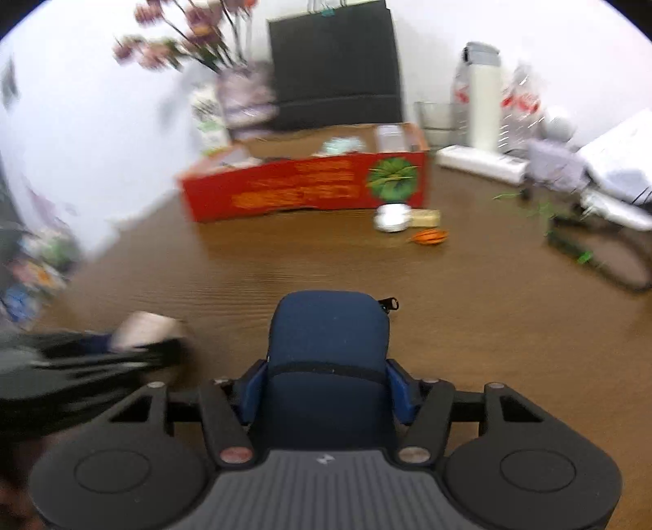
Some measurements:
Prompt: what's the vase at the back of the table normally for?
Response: holding flowers

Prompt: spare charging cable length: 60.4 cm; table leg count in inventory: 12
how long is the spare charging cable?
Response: 60.4 cm

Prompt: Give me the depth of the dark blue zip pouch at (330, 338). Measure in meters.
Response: around 0.127 meters

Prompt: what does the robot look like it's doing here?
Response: gripping a dark blue pouch

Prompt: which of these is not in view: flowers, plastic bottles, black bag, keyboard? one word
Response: keyboard

